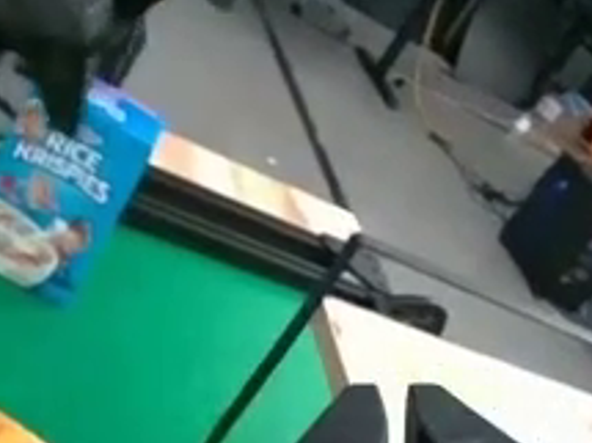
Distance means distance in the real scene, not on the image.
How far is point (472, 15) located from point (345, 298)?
483.8cm

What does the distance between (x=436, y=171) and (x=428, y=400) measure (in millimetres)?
4179

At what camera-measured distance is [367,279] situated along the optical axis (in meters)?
0.743

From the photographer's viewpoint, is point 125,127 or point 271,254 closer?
point 125,127

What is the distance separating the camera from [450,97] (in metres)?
5.425

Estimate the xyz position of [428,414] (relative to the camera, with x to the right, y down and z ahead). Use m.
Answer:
(0.014, 0.021, 0.094)

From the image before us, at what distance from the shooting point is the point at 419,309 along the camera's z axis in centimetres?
73.5

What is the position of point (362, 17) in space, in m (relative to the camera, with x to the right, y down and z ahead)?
(0.382, -1.152, 5.169)

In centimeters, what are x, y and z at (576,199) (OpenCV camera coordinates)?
(114.7, -8.8, 362.6)

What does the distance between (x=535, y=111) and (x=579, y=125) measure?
291 millimetres

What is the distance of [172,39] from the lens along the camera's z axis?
3685 millimetres

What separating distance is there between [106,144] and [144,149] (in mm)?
21

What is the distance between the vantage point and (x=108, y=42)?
460mm

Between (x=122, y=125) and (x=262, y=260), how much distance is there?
228mm

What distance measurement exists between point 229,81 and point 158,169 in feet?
9.846

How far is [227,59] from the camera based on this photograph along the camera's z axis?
12.683 ft

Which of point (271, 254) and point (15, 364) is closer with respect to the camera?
point (15, 364)

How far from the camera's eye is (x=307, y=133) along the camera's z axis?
11.805 feet

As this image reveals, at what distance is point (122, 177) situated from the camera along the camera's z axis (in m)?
0.498

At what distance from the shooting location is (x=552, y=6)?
534.0 cm
